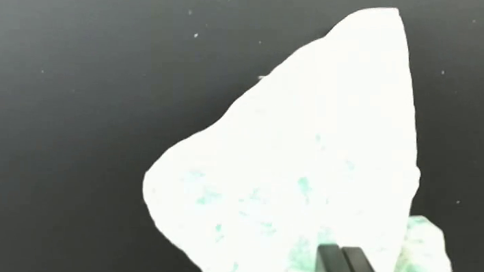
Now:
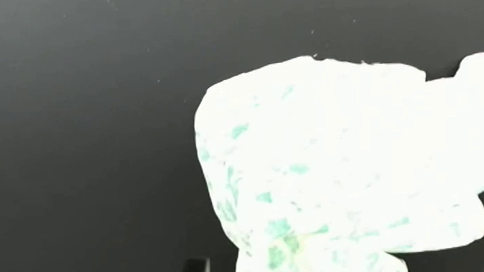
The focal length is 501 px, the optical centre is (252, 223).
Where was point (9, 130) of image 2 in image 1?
out of view
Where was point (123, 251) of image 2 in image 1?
[31, 250]
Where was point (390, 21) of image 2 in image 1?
out of view
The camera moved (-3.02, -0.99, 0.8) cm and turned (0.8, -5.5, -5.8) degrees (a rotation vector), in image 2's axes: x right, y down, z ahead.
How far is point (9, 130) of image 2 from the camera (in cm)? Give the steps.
Same point in image 1: out of view, so can't triangulate
Depth ≈ 32.6 cm
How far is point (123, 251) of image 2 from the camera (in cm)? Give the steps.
Same point in image 1: (31, 250)
Lens distortion: small
Corrected for the turn = (31, 250) rotated by (-0.8, 5.5, 5.8) degrees = (84, 237)
Shift in x = 84 - 123 = -39 px
Pixels from centre = 84 - 252 = -168 px
Depth = (focal length · move right - pixels from centre · move ahead) / shift = (501 · (-3.02) - (-168) · 0.8) / (-39) = (-1513.02 - (-134.4)) / (-39) = -1378.62 / (-39) = 35.3 cm
